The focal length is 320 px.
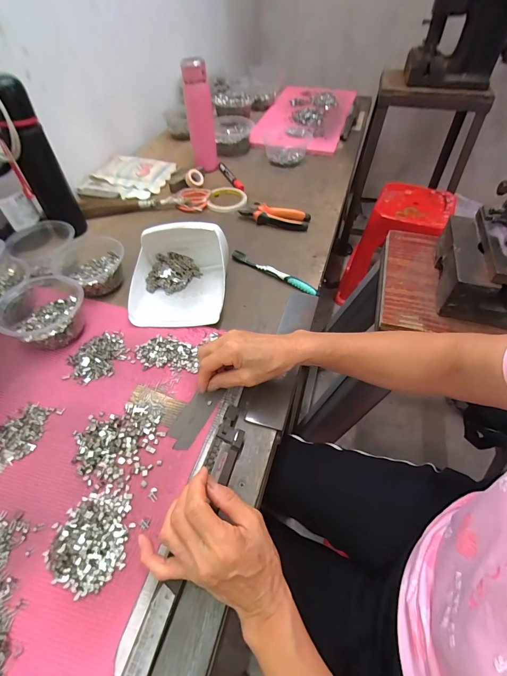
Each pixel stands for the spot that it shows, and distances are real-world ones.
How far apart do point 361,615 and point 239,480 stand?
255 millimetres

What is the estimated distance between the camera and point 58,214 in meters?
0.630

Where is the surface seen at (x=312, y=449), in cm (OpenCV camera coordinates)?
(9.8, 18.5, 53.4)

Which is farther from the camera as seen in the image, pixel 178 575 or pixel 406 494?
pixel 406 494

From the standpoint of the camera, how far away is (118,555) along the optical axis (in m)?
0.315

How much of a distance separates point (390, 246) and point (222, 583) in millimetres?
667

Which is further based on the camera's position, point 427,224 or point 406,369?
point 427,224

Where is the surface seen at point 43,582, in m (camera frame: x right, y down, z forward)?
(-0.197, 0.229, 0.302)

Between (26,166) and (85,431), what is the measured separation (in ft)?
1.604

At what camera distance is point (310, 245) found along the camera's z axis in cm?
64.1

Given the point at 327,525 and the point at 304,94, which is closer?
the point at 327,525

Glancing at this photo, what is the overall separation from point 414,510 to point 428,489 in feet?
0.128

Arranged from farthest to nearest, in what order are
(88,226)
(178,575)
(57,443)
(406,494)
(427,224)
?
(427,224) → (88,226) → (406,494) → (57,443) → (178,575)

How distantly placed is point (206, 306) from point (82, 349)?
191 mm

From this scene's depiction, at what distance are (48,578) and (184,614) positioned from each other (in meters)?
0.133

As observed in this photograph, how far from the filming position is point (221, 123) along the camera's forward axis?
942 mm

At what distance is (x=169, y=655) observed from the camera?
0.283 metres

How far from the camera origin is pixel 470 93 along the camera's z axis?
1218 mm

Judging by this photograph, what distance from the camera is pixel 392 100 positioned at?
122.6 centimetres

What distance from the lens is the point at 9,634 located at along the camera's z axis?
27.9 centimetres

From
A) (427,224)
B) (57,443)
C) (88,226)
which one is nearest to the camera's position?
(57,443)

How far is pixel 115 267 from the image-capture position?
540 mm

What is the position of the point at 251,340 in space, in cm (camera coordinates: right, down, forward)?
(-0.3, 0.3, 38.0)
